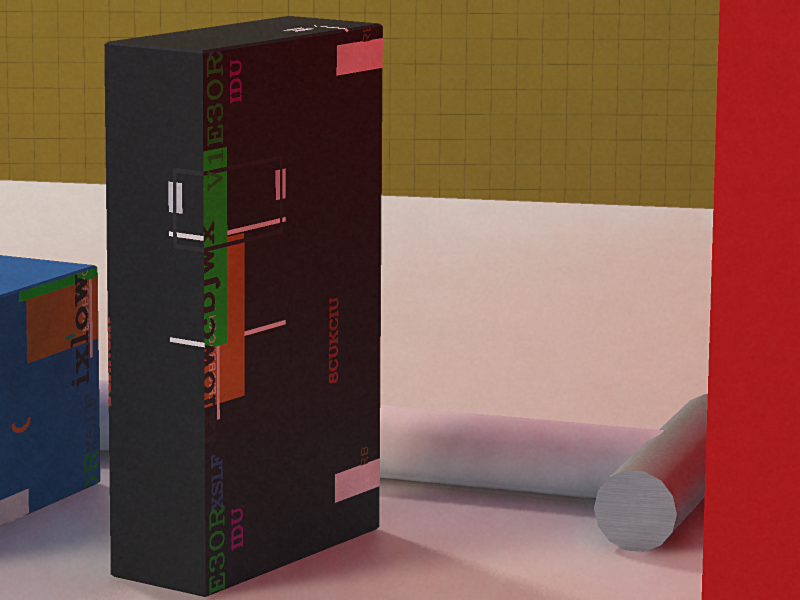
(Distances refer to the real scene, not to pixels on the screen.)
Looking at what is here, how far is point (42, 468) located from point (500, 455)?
0.501 feet

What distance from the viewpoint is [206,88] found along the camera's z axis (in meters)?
0.85

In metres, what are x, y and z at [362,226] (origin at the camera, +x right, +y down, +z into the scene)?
(-0.012, -0.023, 0.927)

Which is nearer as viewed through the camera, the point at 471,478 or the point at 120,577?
the point at 120,577

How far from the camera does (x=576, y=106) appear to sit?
376.4 centimetres

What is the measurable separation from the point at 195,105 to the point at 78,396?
170mm

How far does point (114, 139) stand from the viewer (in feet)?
2.86

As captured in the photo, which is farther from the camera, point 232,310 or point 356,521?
point 356,521

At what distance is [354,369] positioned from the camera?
3.061 feet

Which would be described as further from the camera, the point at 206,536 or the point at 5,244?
the point at 5,244

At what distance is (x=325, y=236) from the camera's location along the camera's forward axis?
2.988 ft

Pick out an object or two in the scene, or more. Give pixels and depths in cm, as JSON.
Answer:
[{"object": "box", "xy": [242, 297], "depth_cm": 87.9}]

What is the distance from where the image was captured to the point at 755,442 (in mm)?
536

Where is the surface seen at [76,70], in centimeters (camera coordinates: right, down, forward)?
(-41.0, -29.1, 373.0)

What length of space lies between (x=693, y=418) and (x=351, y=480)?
0.425ft

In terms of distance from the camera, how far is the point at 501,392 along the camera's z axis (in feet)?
3.75

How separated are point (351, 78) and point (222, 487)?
134mm

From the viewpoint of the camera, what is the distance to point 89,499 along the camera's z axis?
38.92 inches
